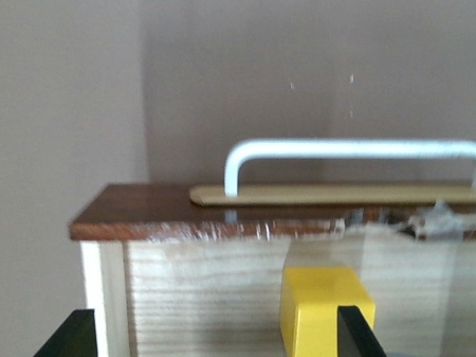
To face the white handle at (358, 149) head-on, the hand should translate 7.7cm right and 6.0cm up.
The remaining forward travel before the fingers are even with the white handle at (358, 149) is 7.8cm.
